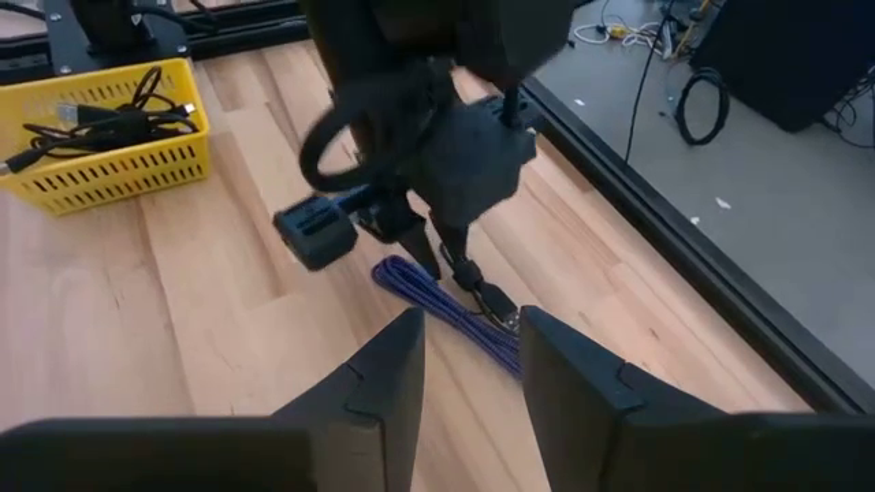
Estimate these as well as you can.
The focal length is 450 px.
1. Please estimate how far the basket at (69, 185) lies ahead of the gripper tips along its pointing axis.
23.7 cm ahead.
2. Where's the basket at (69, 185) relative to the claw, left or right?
Left, no doubt.
